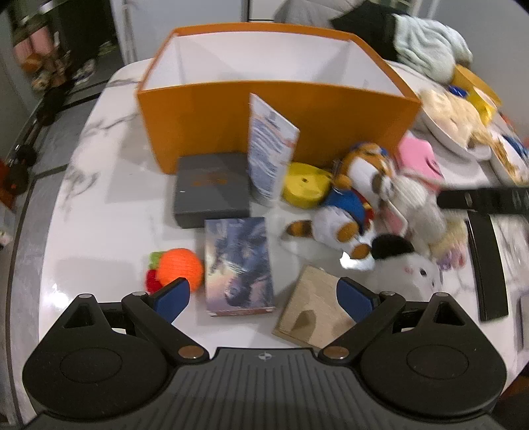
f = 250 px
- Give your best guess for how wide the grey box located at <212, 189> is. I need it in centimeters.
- about 7.3 centimeters
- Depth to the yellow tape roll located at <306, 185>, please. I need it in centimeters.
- about 25.2 centimeters
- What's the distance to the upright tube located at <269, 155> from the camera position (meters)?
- about 0.199 meters
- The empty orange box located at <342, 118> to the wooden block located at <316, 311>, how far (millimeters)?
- about 184 millimeters
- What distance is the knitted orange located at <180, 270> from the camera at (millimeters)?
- about 181 millimeters
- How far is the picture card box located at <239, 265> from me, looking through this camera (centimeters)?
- about 20.2 centimeters
